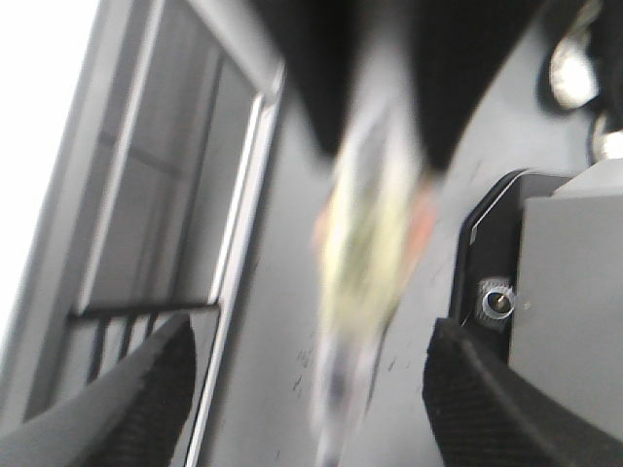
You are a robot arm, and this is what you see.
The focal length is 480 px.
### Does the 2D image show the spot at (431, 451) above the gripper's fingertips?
no

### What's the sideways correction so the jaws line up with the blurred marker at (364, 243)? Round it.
right: 1 cm

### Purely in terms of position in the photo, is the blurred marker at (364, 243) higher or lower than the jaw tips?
higher

